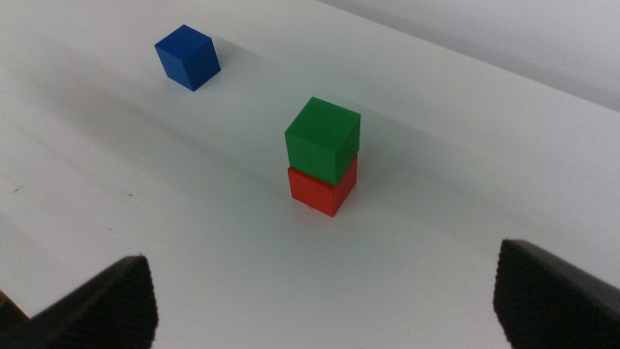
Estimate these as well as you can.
**Please report the distance between the fingertips and the green cube. Use millimeters.**
263

